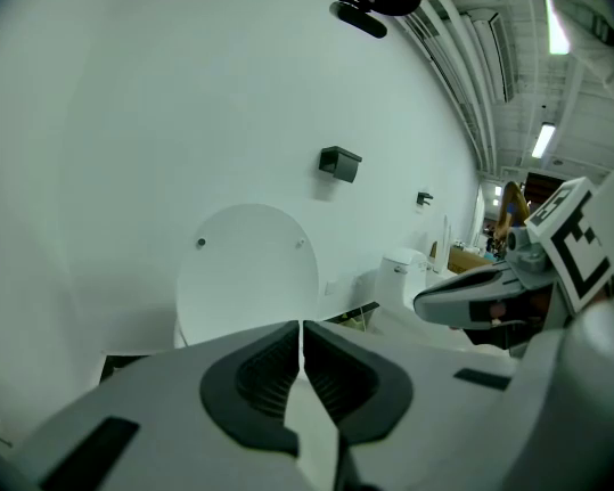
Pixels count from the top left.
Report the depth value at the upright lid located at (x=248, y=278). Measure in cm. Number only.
40.1
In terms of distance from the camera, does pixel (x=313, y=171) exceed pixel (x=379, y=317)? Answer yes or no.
No.
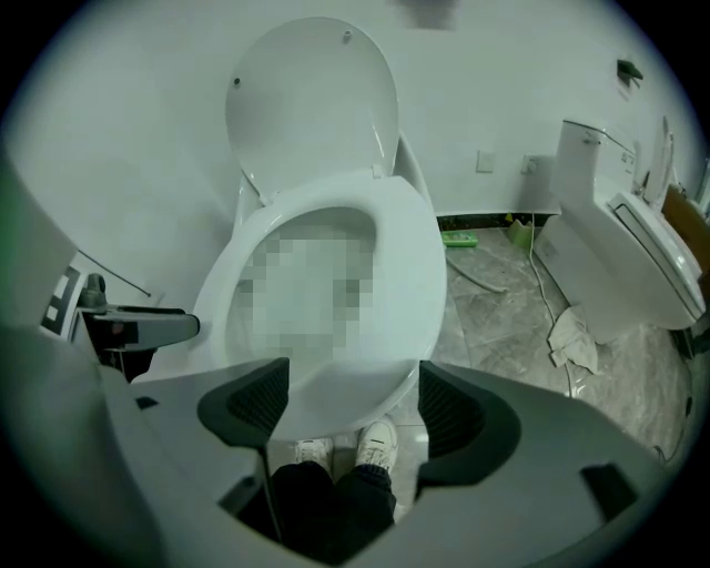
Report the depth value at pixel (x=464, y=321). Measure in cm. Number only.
50.5
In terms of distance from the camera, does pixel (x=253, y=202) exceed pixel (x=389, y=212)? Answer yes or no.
Yes.
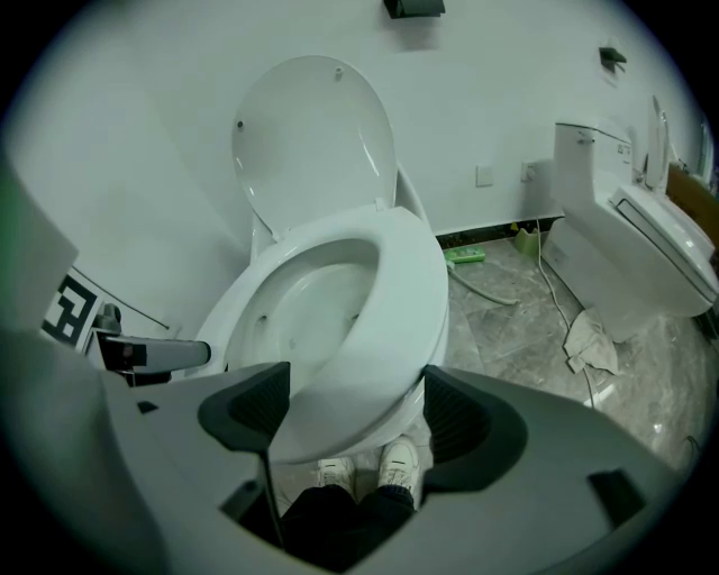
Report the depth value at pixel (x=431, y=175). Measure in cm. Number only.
58.7
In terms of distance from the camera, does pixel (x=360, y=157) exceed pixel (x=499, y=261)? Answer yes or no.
No.
